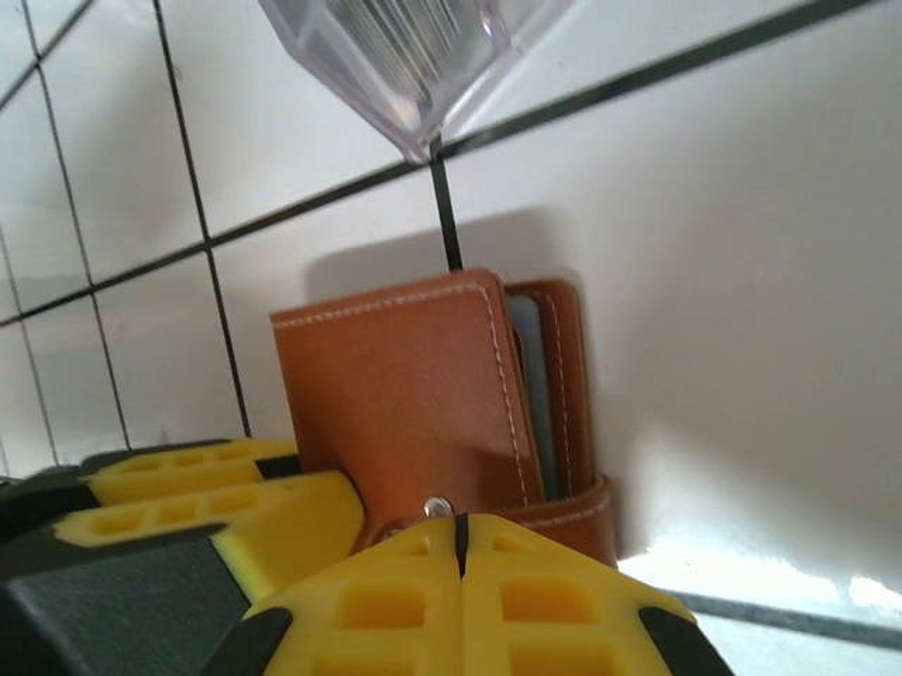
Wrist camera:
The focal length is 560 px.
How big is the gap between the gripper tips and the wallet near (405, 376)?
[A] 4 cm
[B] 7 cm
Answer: [A] 4 cm
